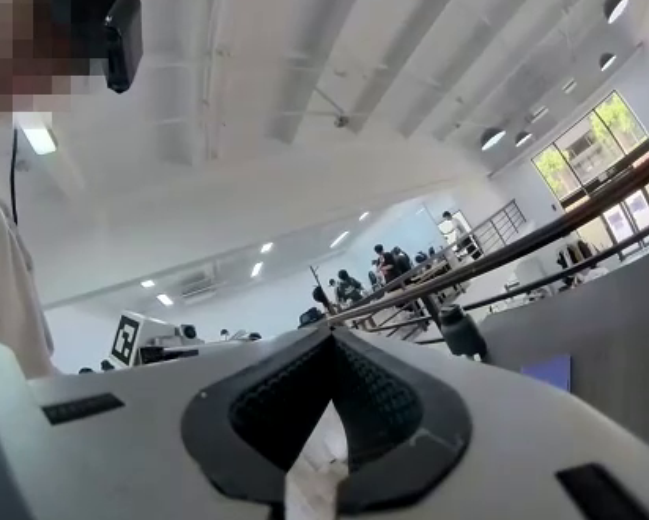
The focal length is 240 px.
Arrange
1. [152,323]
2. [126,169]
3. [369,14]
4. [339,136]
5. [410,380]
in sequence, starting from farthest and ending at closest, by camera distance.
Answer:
[339,136] → [126,169] → [369,14] → [152,323] → [410,380]

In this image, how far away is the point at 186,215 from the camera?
2.37m

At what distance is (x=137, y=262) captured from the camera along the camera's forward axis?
7.267ft

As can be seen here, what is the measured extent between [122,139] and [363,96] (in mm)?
2635

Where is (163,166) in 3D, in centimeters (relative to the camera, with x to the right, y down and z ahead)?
(-182.6, -98.2, 224.9)

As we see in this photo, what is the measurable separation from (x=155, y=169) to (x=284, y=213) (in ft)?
5.12

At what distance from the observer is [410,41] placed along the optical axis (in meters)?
1.71

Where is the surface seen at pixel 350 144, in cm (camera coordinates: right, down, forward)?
(34.5, -154.6, 292.8)

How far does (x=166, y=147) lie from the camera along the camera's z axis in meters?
2.04

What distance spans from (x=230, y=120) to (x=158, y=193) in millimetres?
1145

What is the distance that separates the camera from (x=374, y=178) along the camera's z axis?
2983 millimetres

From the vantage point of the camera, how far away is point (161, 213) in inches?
90.36

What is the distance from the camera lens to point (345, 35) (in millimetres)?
1581

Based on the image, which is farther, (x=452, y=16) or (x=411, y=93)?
(x=411, y=93)

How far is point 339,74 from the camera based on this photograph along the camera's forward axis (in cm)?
197.2

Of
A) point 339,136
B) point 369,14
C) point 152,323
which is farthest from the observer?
point 339,136

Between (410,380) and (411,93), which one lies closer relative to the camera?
(410,380)

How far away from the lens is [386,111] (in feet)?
8.51

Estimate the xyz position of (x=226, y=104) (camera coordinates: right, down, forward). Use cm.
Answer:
(-97.4, -145.5, 189.8)

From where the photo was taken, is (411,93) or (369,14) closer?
(369,14)

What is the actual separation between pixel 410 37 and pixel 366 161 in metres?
1.60

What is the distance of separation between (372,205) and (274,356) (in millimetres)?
3045

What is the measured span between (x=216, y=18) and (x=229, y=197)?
1.75 metres
